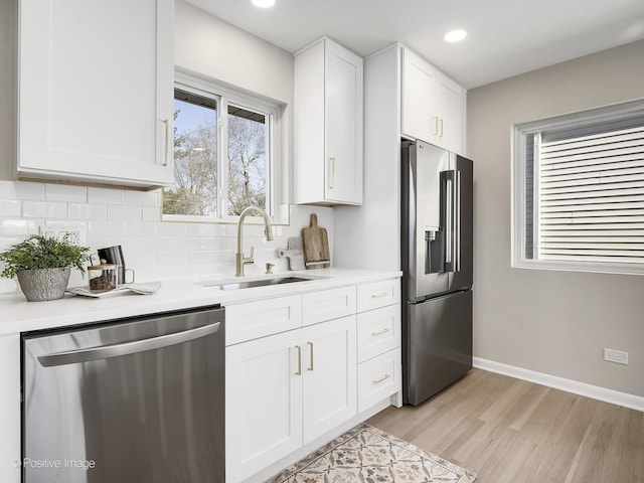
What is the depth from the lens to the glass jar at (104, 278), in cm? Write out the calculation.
Edges: (102, 260), (102, 292)
Physical size parallel to the image plane ≈ 12.8 cm
Size in pixels = 292 - 260 = 32 px
Focal length ≈ 360 px
Depth = focal length × physical size / size in pixels = 360 × 12.8 / 32 = 144.0 cm
